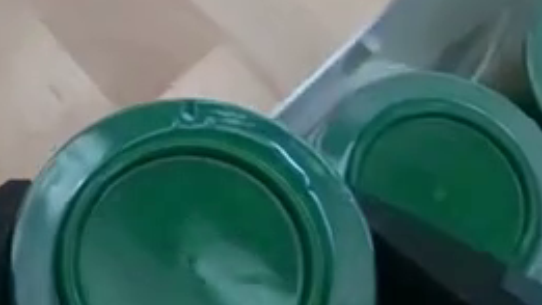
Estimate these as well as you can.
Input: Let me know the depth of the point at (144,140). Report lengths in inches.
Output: 3.3 inches.
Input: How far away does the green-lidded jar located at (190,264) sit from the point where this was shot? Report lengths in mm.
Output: Maybe 79 millimeters.
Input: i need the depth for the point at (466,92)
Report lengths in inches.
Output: That's 5.2 inches.
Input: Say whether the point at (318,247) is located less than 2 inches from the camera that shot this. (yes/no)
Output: no
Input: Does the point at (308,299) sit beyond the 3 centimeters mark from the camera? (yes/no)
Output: yes
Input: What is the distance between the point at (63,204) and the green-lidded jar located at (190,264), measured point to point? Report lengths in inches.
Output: About 0.7 inches.
